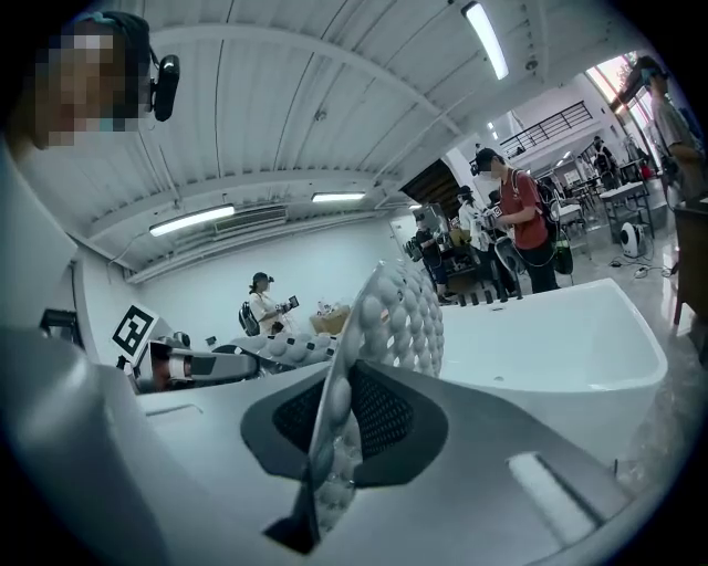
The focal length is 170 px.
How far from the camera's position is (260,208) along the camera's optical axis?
2325mm

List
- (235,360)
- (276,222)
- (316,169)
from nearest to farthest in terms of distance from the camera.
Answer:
(235,360)
(316,169)
(276,222)

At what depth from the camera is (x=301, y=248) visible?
347.9 centimetres

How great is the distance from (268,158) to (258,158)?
4.91 inches

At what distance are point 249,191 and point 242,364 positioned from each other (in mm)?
2687

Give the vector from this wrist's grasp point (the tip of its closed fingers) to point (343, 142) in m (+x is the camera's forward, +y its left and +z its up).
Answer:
(1.791, 0.130, 1.898)

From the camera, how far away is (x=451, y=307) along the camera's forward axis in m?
1.145

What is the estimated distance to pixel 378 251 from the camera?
4.565 meters

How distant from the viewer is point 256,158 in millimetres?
1559

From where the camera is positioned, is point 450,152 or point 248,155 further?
point 450,152

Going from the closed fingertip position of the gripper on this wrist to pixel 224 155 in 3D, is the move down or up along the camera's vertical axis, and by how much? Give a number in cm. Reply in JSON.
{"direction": "up", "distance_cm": 136.3}

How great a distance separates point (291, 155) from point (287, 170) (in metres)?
0.265

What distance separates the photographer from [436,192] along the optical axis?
3.574 meters

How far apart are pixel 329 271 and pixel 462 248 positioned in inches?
107.95

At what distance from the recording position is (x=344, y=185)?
2.989 metres

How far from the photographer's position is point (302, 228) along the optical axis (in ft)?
10.589

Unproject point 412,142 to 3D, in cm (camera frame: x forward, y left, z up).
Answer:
(198.8, -86.2, 200.5)

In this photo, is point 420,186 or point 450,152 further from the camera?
point 420,186

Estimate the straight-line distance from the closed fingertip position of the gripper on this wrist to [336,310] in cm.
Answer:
296.1

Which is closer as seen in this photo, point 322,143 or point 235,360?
point 235,360

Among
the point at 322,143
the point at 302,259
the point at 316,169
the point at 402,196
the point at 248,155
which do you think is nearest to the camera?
the point at 248,155

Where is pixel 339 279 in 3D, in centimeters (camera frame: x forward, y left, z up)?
(377.4, 33.0, -3.0)

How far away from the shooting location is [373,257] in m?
4.424

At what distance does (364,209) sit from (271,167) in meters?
2.780

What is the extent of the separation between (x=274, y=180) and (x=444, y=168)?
3.356 m

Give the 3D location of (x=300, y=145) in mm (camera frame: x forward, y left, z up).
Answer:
(1674, 650, 1620)

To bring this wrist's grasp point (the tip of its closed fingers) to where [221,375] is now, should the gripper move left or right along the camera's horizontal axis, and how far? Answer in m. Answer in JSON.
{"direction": "left", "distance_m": 0.137}
